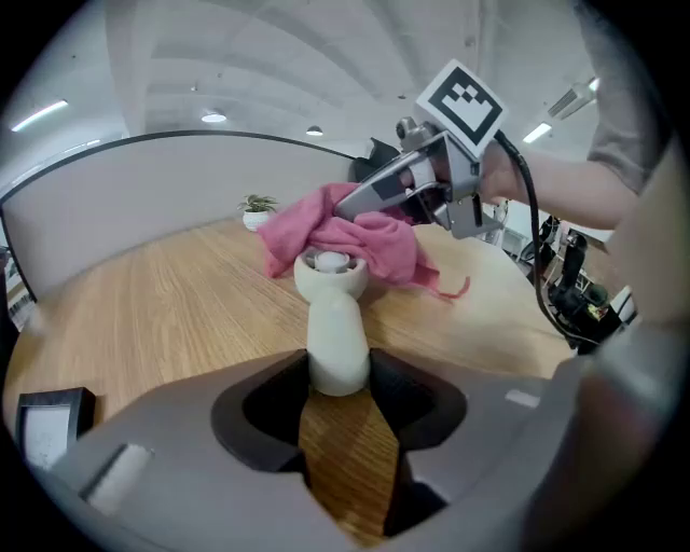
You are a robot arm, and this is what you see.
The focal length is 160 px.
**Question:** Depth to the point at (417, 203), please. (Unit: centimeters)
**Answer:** 16.3 centimetres

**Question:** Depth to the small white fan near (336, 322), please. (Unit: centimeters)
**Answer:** 10.1 centimetres

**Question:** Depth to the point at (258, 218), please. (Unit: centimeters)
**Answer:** 30.0 centimetres

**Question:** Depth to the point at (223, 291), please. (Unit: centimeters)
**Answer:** 16.0 centimetres

